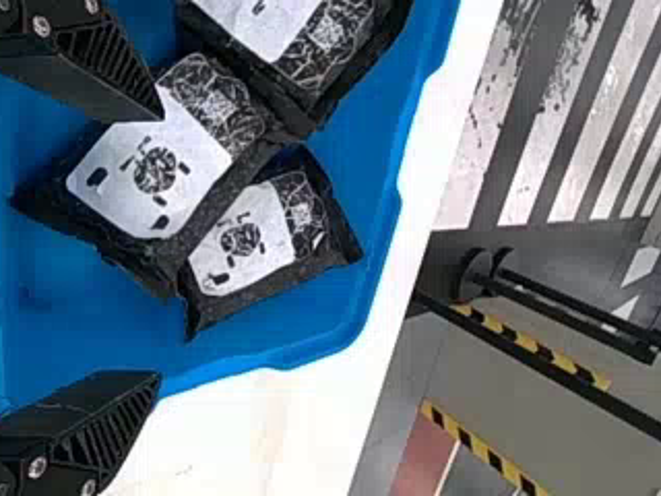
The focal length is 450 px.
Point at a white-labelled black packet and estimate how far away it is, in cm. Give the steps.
Pixel: (149, 180)
Edges: (95, 243), (229, 72)
Size in pixels = sqrt((229 - 95)**2 + (243 - 72)**2) = 217 px
Physical size ~ 10.4 cm
Depth = focal length * physical size / size in pixels = 450 * 10.4 / 217 = 21.6 cm
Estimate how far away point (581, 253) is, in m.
3.835
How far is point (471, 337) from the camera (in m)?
2.429
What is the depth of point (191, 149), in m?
0.216
